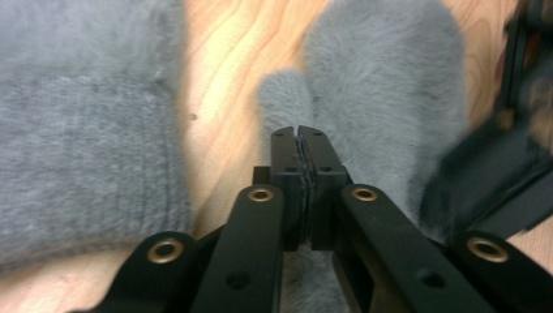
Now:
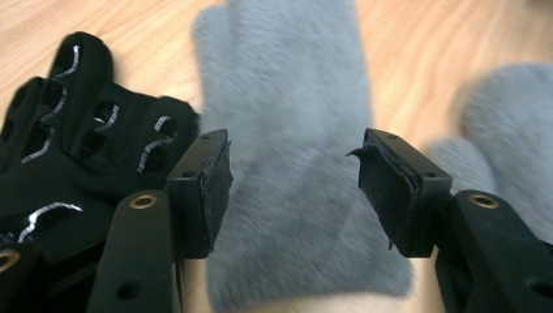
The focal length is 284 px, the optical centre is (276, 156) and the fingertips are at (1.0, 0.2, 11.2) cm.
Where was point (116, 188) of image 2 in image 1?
out of view
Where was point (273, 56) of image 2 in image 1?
out of view
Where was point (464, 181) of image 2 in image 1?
[280, 112]
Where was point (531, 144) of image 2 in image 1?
[346, 62]
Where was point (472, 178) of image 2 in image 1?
[289, 106]
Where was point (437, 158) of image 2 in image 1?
[259, 89]
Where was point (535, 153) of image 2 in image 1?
[347, 71]
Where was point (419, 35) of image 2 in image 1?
out of view
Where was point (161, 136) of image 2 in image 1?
out of view
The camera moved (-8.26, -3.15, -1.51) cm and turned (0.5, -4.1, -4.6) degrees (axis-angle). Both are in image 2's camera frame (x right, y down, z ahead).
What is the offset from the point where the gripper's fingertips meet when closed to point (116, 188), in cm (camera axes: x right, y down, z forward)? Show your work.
Match in image 1: out of view, so can't triangulate
Estimated depth ≈ 12.6 cm
Right of the camera = (x - centre x) × depth / focal length = (116 - 276) × 12.6 / 284 = -7.1 cm
Down from the camera = (y - centre y) × depth / focal length = (188 - 156) × 12.6 / 284 = 1.4 cm
From the fingertips = (right, down, depth) - fingertips = (-7.1, 1.4, 12.6) - (1.0, 0.2, 11.2) = (-8.1, 1.2, 1.4) cm
Is that point where the fingertips would close? no
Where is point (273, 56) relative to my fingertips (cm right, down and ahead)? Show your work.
Match in image 1: out of view, so can't triangulate
Estimated depth ≈ 16.6 cm
Right of the camera = (x - centre x) × depth / focal length = (273 - 276) × 16.6 / 284 = -0.2 cm
Down from the camera = (y - centre y) × depth / focal length = (56 - 156) × 16.6 / 284 = -5.8 cm
From the fingertips = (right, down, depth) - fingertips = (-0.2, -5.8, 16.6) - (1.0, 0.2, 11.2) = (-1.2, -6.0, 5.4) cm
Is that point where the fingertips would close? no
